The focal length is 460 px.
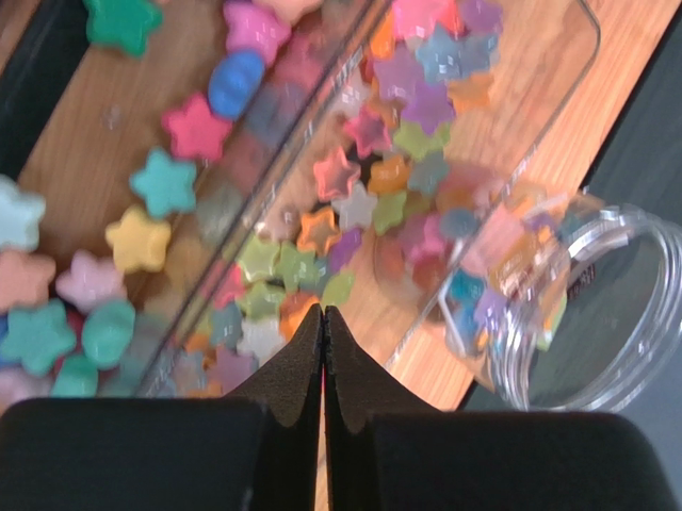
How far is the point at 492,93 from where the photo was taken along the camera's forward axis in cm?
22.7

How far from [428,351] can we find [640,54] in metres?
0.203

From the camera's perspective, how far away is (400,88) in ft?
0.622

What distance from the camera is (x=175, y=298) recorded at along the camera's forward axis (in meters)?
0.178

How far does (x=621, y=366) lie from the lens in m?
0.189

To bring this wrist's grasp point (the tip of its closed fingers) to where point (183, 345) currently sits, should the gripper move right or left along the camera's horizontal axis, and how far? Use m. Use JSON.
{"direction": "left", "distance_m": 0.058}

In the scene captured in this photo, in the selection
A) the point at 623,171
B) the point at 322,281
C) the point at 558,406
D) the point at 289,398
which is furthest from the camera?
the point at 623,171

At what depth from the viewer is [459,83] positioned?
197 mm

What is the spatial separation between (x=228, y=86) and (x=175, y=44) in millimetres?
22

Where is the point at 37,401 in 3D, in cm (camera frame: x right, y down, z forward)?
(-2.3, 1.1, 3.3)

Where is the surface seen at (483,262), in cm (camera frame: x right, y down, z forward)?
(5.8, 0.3, 19.0)

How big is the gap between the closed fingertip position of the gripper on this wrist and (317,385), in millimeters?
62

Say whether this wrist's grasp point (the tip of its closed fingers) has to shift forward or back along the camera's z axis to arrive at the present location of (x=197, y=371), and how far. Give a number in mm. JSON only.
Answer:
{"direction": "forward", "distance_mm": 39}

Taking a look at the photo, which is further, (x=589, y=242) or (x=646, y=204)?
(x=646, y=204)

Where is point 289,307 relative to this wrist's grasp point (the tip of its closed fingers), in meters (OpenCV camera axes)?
(-0.017, 0.003, 0.056)

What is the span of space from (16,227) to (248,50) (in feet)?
0.325

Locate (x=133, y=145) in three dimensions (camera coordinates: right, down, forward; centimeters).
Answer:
(-7.4, -3.9, 16.2)

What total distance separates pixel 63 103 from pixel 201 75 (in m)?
0.047

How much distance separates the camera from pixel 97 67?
0.152 meters

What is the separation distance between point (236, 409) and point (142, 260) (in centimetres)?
15.1

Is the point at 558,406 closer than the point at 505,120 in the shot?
Yes

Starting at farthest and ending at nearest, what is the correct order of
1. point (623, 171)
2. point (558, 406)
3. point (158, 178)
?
point (623, 171) > point (558, 406) > point (158, 178)

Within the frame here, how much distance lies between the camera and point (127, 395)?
171 millimetres

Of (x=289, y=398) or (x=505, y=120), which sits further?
(x=505, y=120)

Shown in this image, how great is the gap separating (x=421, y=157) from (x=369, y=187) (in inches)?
1.06

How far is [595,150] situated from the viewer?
0.269 metres

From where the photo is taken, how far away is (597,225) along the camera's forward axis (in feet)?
0.544
